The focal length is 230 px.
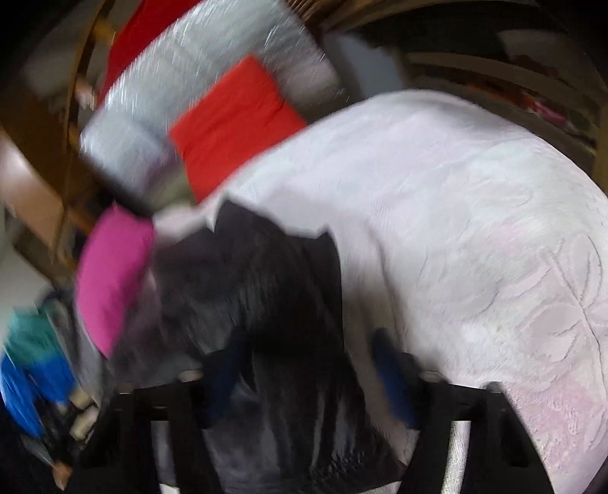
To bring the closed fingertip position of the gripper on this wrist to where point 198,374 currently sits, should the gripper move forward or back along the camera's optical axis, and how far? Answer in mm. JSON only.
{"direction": "back", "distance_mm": 56}

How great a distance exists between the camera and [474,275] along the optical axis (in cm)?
13.8

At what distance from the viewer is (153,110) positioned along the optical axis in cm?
56.5

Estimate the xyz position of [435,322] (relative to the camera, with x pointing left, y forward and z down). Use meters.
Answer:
(-0.088, 0.141, 0.038)

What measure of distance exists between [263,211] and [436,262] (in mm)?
252

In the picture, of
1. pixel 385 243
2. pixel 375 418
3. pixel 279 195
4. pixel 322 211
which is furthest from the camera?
pixel 279 195

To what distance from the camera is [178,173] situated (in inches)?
31.07

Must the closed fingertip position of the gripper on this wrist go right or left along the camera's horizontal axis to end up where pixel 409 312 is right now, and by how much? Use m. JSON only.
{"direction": "right", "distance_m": 0.073}

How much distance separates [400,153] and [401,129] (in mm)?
67

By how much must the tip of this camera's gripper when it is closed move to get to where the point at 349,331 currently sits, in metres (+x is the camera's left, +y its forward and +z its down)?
(-0.031, 0.045, 0.013)

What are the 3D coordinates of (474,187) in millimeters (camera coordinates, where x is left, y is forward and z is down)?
(-156, 168, -74)

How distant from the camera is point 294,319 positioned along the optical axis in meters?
0.15

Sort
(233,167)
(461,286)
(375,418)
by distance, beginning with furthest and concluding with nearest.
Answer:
(233,167) → (461,286) → (375,418)

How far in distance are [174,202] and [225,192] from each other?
571 mm

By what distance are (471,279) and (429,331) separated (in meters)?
0.05

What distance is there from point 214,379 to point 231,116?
70.5 centimetres

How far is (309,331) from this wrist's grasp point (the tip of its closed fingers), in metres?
0.01

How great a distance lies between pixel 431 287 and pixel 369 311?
51 mm

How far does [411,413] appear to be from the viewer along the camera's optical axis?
6.3cm

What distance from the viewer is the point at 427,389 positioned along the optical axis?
6.7 centimetres

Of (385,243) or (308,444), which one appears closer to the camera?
(308,444)

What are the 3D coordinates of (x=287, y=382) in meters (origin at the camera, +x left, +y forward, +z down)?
(0.011, 0.119, 0.065)

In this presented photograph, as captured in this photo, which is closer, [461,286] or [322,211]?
[461,286]

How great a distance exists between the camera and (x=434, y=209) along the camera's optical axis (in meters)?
0.18

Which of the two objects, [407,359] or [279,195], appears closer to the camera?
[407,359]

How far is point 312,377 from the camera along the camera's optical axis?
12.2 centimetres

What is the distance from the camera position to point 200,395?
2.62 inches
